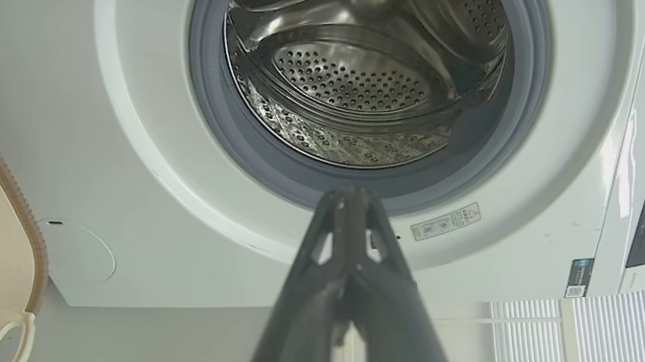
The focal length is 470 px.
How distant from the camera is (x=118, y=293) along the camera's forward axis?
26.29 inches

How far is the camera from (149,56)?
473 millimetres

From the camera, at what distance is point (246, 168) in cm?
53.7

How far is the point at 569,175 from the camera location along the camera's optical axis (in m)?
0.47

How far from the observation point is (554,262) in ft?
1.77

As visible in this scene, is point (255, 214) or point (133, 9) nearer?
point (133, 9)

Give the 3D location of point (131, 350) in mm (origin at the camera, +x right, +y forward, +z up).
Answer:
(-350, 891, -312)

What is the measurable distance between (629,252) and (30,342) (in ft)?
2.11

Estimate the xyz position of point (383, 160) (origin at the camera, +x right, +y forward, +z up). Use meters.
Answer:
(0.073, 0.555, 0.024)

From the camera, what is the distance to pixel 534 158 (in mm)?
478

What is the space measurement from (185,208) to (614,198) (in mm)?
477

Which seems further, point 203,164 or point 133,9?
point 203,164

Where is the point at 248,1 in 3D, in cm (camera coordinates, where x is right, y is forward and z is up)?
(-7.2, 46.7, 17.8)

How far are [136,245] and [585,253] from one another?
21.41 inches

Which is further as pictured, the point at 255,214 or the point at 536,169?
the point at 255,214

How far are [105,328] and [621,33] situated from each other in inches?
33.81

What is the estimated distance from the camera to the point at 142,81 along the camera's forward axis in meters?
0.49

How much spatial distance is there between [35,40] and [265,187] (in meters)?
0.27

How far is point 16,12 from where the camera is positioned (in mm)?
445

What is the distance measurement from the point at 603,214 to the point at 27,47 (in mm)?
617

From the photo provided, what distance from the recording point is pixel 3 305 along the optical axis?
48.0 centimetres
